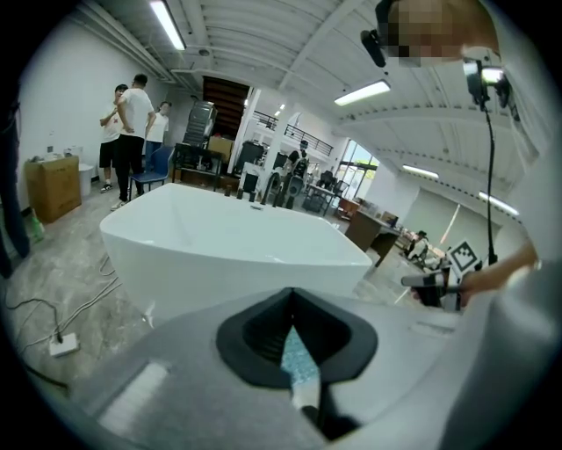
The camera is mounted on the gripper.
Prompt: Report the depth value at the spot at (185, 298). No need to be exact.
Response: 454 mm.

Prompt: Report the depth value at the bathtub at (236, 243). No need to be exact.
Response: 1073 mm.

Prompt: Report the depth value at the spot at (308, 288). No need to be exact.
Response: 645 mm.

Prompt: Report the depth value at the spot at (181, 191). No need to be exact.
Response: 814 mm.

Prompt: Report the depth value at the spot at (255, 206). No need to be exact.
Response: 1054 mm.

